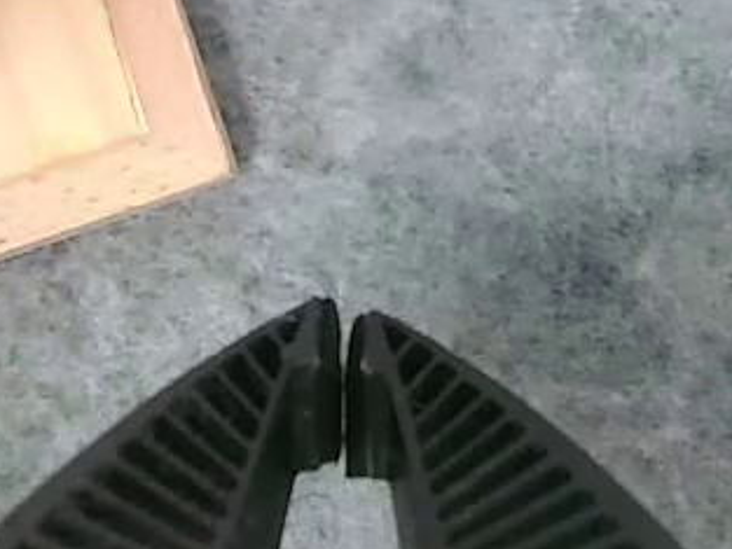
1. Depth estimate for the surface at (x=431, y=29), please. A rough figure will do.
17 centimetres
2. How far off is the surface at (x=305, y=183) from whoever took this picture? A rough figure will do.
17 centimetres
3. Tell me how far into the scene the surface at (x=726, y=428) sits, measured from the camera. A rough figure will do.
17 centimetres
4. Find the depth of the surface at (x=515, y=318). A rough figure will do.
17 centimetres
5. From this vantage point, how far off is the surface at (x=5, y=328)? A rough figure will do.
17 centimetres
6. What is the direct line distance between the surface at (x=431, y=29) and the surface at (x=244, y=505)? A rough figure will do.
9 centimetres
